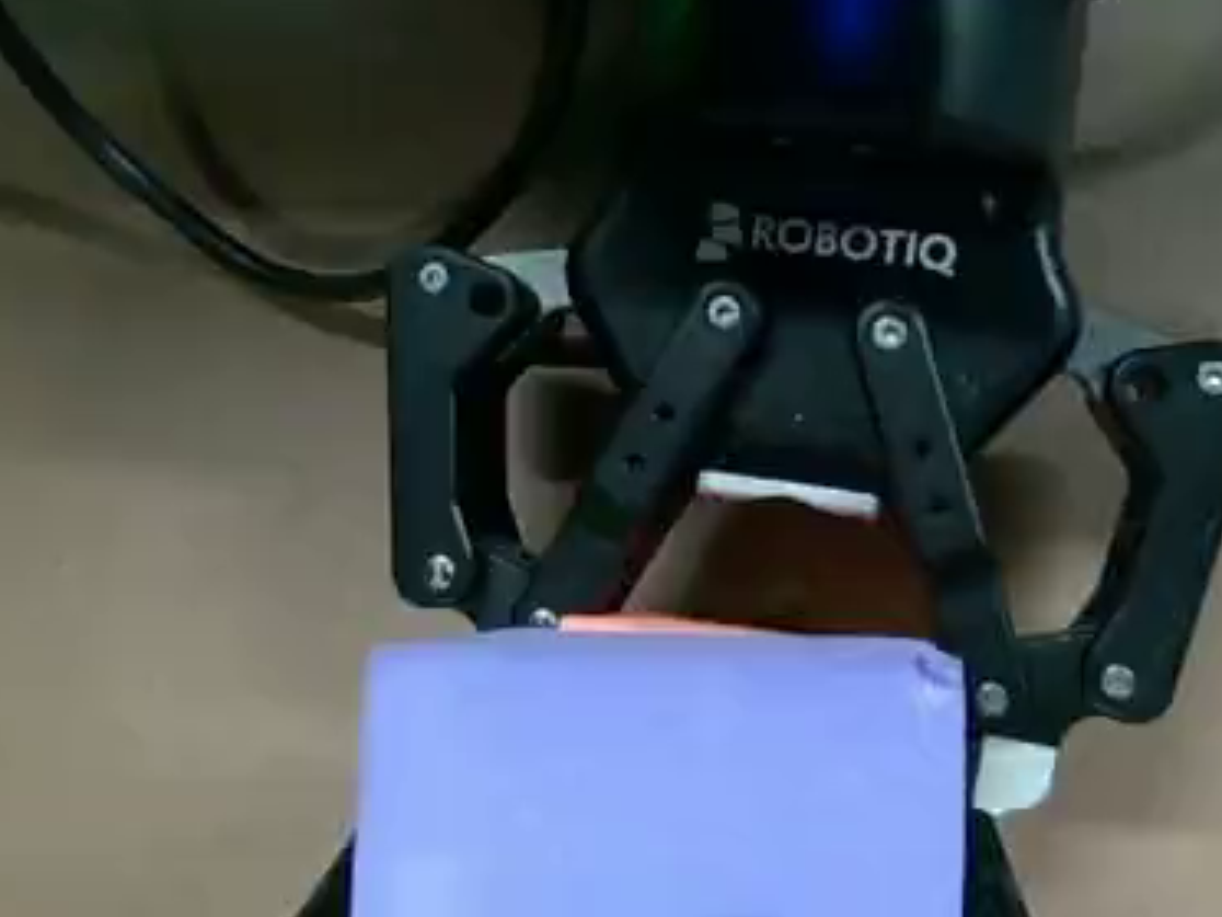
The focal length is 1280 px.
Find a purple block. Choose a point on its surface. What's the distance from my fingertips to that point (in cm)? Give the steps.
Where the fingertips would meet: pixel (686, 852), depth ≈ 15.6 cm
Purple block: pixel (661, 875), depth ≈ 11.9 cm
Ahead = object depth − fingertip depth = 11.9 − 15.6 = -3.7 cm
Right of the fingertips ≈ 0.0 cm
Down from the fingertips ≈ -1.0 cm
Distance = √(ahead² + right² + down²) = √((-3.7)² + 0.0² + (-1.0)²) = 3.8 cm
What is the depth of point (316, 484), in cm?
26.6
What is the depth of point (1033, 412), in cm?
25.1
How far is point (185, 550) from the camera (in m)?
0.27
